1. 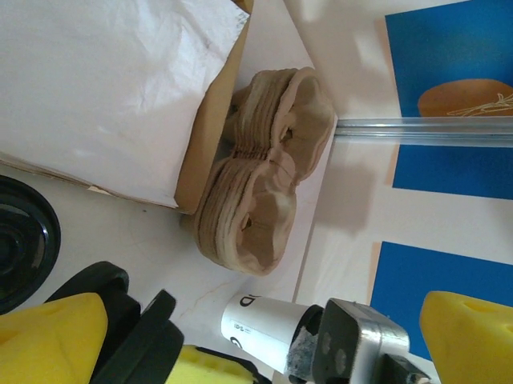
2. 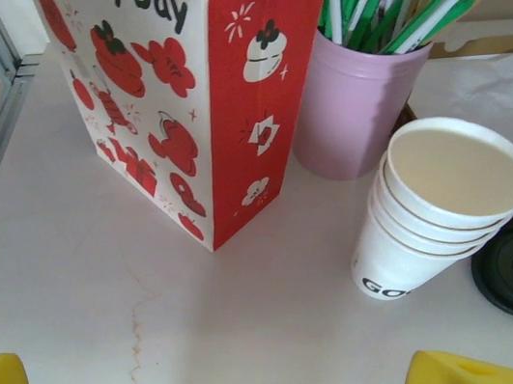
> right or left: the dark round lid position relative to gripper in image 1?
Left
